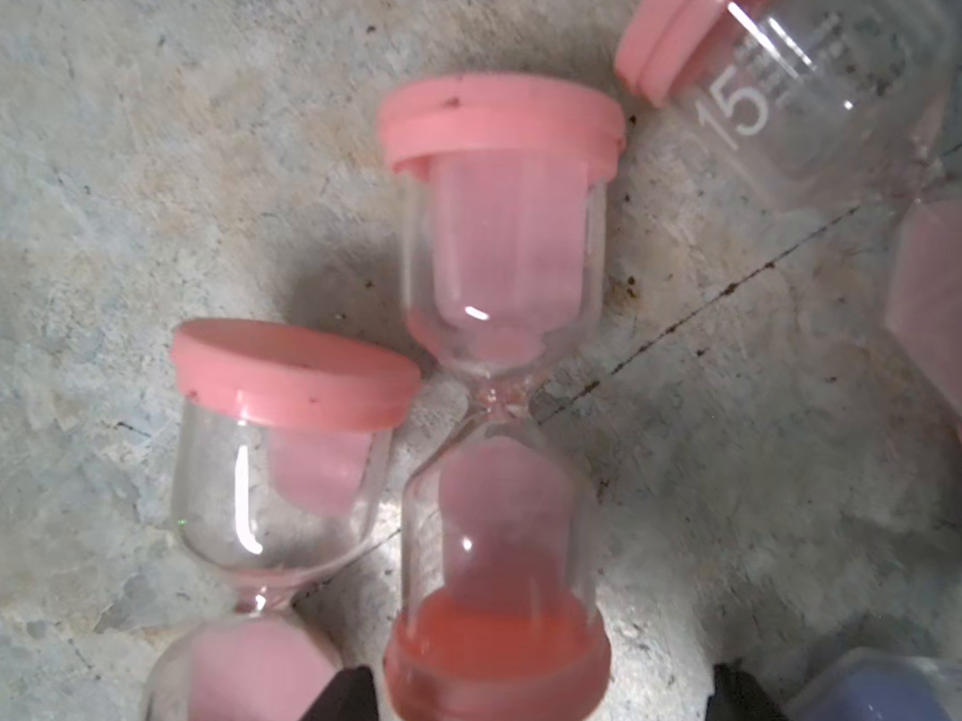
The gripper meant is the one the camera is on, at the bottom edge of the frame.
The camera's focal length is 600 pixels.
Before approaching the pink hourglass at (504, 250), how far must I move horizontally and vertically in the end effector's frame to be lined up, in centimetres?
0.6 cm left and 5.9 cm up
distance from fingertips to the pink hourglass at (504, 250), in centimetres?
6.8 cm
